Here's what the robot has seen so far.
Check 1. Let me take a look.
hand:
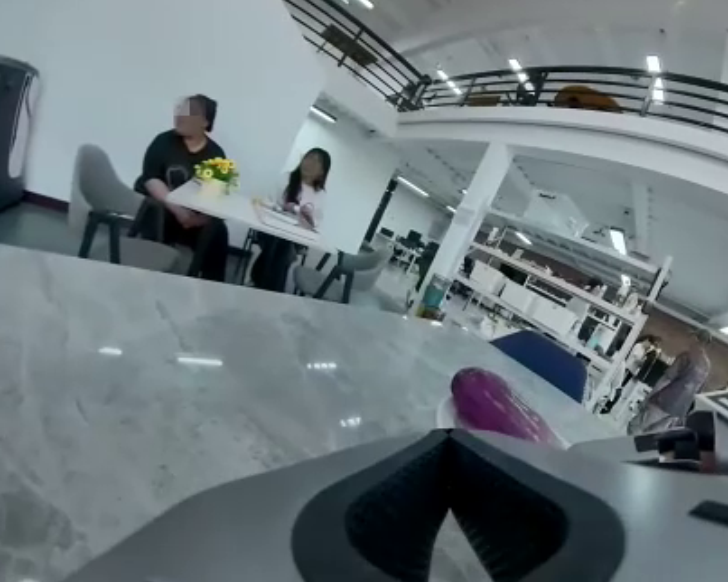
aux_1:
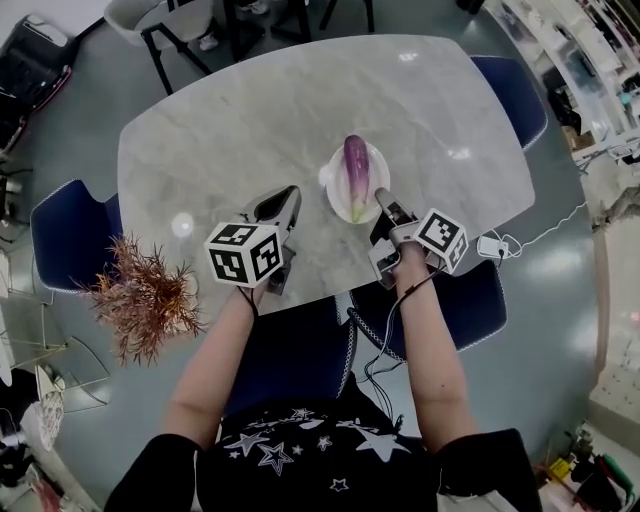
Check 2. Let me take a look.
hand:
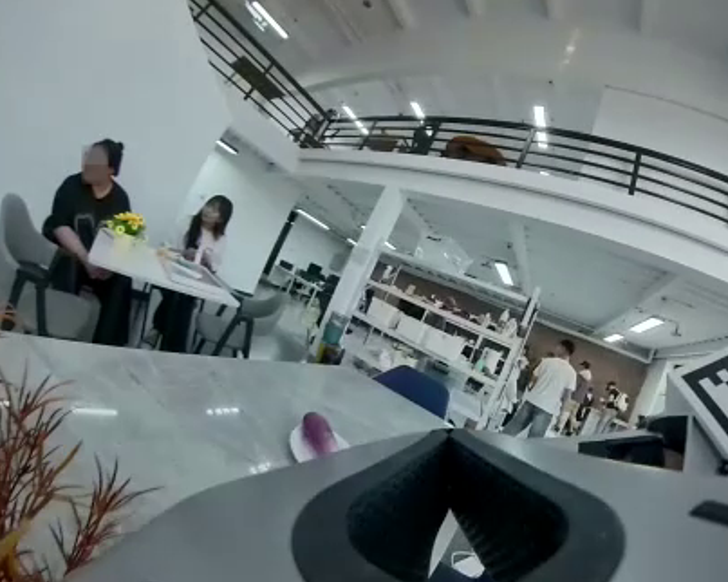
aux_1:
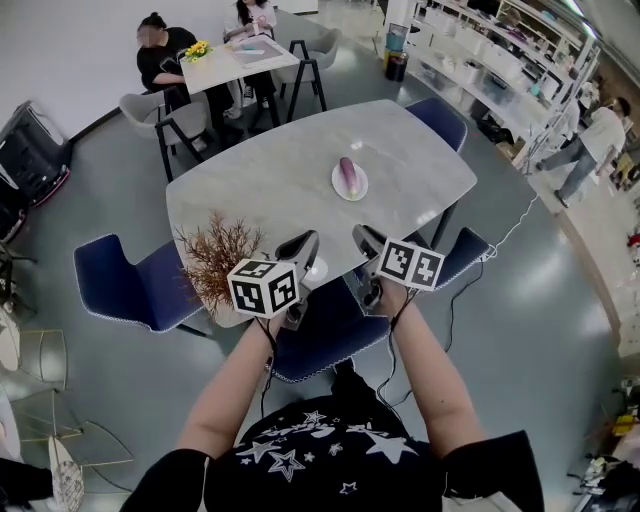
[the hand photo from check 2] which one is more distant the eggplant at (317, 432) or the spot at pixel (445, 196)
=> spot at pixel (445, 196)
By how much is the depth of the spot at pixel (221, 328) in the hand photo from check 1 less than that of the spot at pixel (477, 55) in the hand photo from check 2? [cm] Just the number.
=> 320
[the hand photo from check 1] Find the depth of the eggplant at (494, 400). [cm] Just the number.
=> 20
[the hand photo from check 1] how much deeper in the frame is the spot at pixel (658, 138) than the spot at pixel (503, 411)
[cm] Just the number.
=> 107
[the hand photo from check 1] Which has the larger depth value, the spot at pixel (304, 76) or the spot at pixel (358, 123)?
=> spot at pixel (358, 123)
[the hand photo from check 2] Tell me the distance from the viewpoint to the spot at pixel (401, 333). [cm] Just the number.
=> 295
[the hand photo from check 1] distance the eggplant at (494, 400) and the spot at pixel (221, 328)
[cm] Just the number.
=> 36
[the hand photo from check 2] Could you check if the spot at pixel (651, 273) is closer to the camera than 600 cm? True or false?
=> true
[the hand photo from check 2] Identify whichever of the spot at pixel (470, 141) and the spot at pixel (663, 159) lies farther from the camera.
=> spot at pixel (470, 141)
